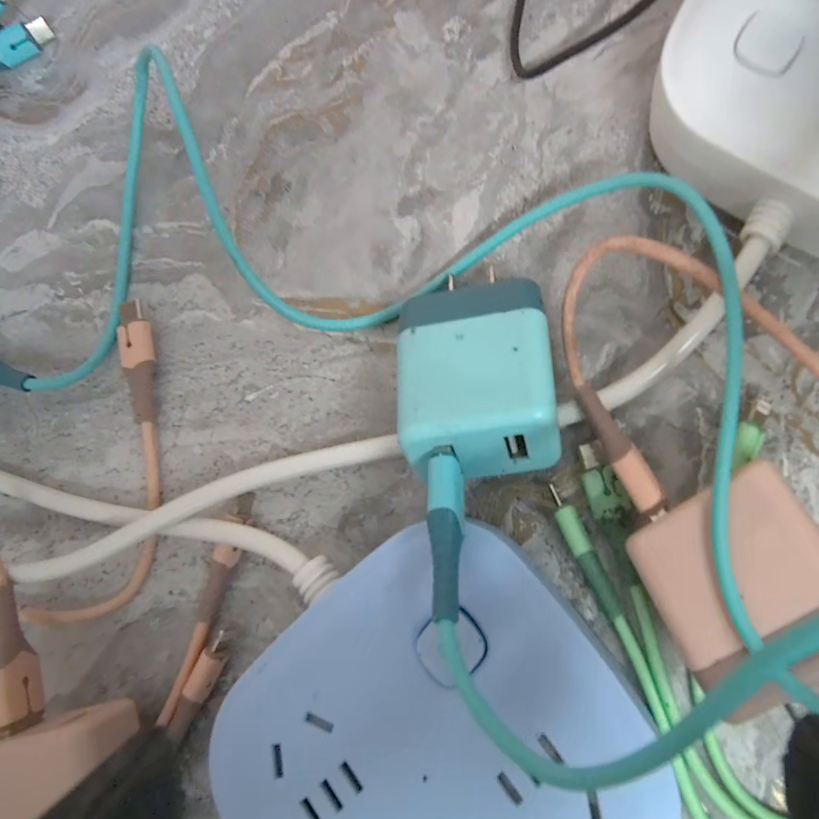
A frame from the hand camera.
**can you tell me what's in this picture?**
it shows a jumble of charging cables, charger blocks and power strips lying on a stone-look surface.

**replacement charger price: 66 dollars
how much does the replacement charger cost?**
it costs 66 dollars.

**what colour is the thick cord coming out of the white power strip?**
it's an off-white colour.

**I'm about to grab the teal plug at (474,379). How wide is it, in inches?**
1.6

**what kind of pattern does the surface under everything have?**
grey and brown marble-like swirls

